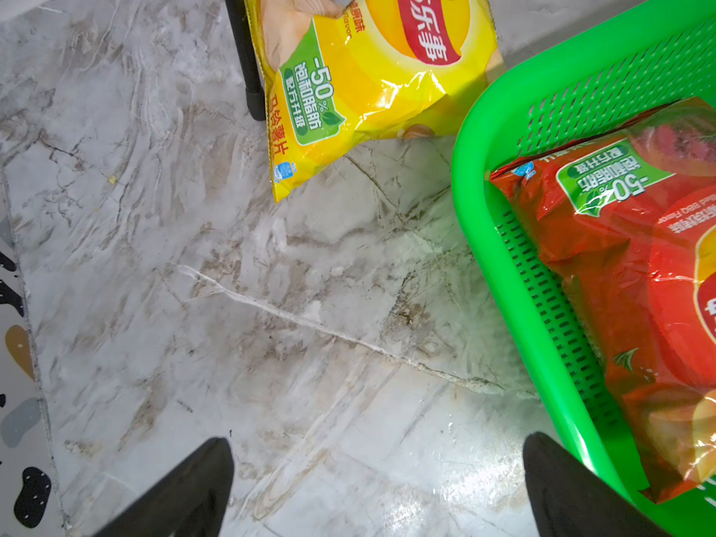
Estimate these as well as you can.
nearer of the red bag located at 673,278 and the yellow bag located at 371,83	the red bag
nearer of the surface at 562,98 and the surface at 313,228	the surface at 562,98
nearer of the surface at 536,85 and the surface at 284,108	the surface at 536,85
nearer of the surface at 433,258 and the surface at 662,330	the surface at 662,330
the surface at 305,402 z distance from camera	24 centimetres
